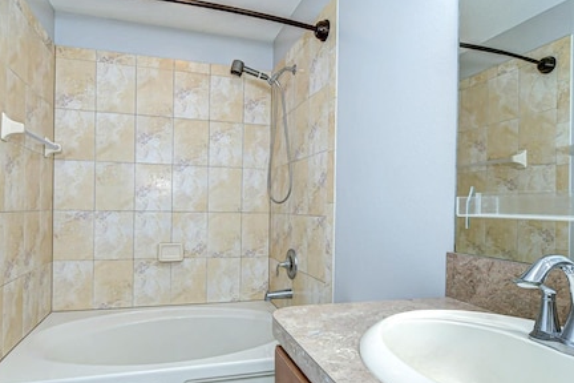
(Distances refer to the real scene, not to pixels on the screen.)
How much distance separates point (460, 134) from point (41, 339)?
6.70 feet

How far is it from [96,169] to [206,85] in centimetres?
90

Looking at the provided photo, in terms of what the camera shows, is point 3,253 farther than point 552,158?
Yes

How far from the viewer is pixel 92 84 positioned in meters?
2.23

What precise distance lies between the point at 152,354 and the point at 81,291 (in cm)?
59

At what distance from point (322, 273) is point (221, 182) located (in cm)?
108

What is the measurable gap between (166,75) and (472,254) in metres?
2.12

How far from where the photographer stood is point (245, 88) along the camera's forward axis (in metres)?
2.57

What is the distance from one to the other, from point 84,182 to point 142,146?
0.42 m

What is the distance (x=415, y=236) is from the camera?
3.81 feet

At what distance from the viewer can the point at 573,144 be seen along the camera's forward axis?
767 mm

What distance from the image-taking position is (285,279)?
7.51 ft

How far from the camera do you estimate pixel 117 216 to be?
7.52 feet

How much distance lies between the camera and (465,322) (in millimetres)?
767

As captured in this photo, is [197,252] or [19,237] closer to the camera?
[19,237]

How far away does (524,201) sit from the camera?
863mm

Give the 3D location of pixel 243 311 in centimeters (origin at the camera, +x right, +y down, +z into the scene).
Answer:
(-28, 77, 235)

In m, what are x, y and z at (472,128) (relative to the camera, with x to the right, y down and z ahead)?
(0.48, -0.17, 1.00)

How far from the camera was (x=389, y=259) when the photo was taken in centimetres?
127

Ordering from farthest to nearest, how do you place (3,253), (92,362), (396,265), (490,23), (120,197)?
1. (120,197)
2. (92,362)
3. (3,253)
4. (396,265)
5. (490,23)

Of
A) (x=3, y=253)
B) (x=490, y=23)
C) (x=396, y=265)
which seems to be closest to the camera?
(x=490, y=23)

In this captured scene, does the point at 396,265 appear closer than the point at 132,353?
Yes

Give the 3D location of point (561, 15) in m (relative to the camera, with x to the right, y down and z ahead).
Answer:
(0.58, -0.37, 0.82)
